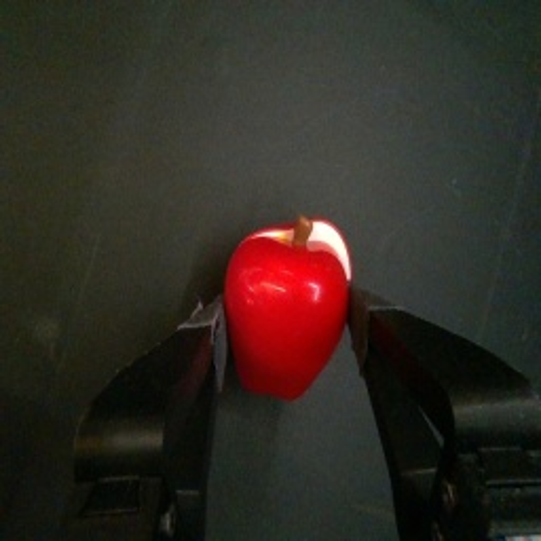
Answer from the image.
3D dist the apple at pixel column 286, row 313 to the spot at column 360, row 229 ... 9.8 cm
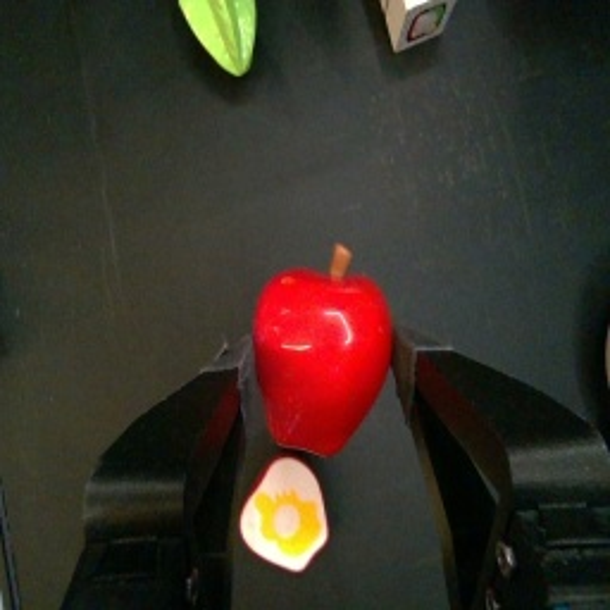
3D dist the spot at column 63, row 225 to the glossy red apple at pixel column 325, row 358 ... 26.8 cm
